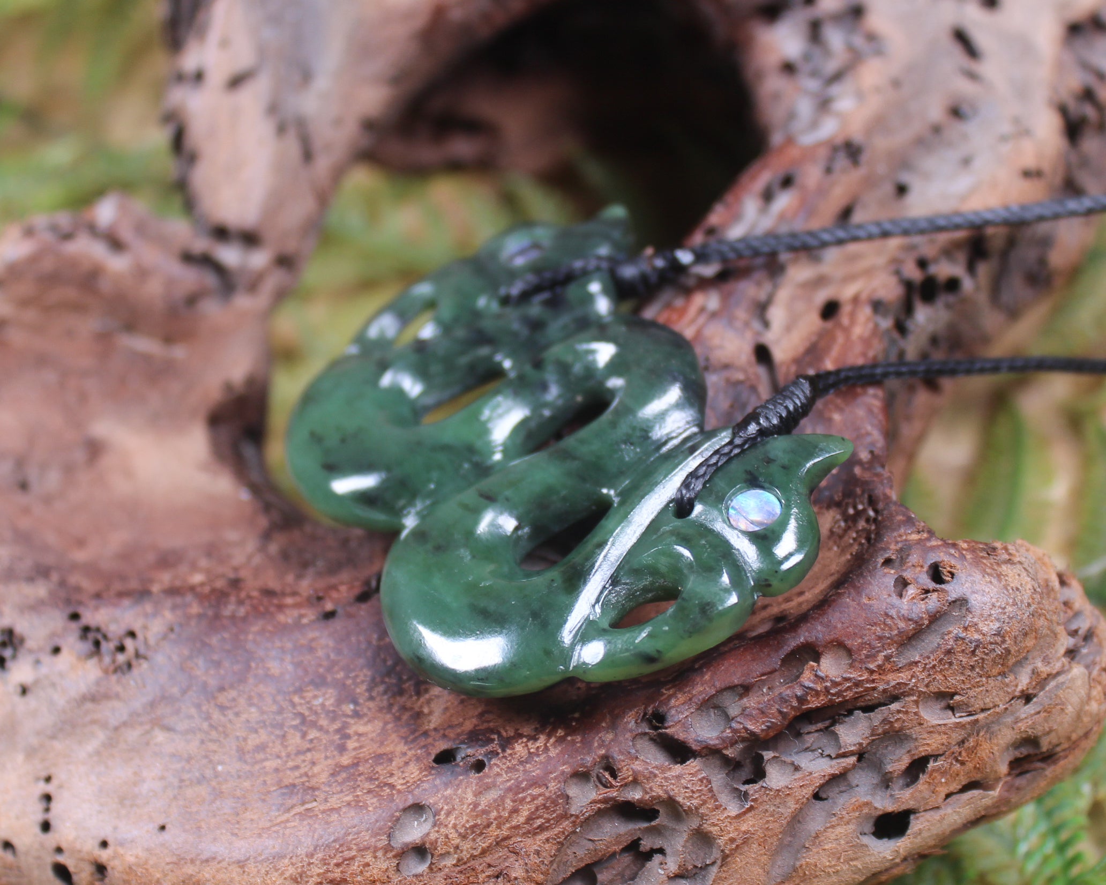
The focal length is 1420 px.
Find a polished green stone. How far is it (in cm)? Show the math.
Position in the image: (548, 476)
Opposite edges: (332, 365), (783, 591)
Apparent span = √((783 - 332)² + (591 - 365)²) = 504 px
Real span ≈ 4.6 cm
Depth = focal length × real span / apparent span = 1420 × 4.6 / 504 = 13.0 cm
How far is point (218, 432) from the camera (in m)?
0.164
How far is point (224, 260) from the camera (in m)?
0.168
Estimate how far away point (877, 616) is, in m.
0.120
